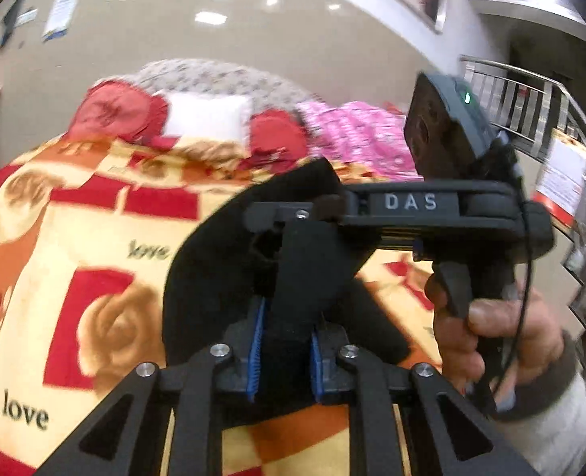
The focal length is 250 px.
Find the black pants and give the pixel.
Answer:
(203, 274)

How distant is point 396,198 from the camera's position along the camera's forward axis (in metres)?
0.080

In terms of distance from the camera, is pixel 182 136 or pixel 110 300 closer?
pixel 110 300

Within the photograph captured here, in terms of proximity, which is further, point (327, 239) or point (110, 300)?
point (110, 300)

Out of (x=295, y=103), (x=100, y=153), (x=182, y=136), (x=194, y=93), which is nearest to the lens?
(x=100, y=153)

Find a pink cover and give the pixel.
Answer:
[359, 138]

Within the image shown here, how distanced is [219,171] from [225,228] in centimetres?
71.2

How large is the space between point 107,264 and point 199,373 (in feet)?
0.839

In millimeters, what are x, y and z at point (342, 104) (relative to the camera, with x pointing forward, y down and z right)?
(1383, -846, 321)

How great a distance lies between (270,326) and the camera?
0.100m

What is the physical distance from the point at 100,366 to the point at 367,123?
1473 millimetres

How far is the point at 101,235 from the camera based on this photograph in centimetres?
25.3

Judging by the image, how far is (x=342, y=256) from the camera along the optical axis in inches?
3.78

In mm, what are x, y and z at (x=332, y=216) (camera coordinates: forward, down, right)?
(95, -8, 15)

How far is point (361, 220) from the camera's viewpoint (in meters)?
0.083

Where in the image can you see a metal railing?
(540, 110)

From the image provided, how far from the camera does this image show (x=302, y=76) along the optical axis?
115.2 cm

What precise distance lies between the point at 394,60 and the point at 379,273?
1.693 m

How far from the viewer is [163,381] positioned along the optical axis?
6.4cm

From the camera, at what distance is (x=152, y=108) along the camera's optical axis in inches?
26.72
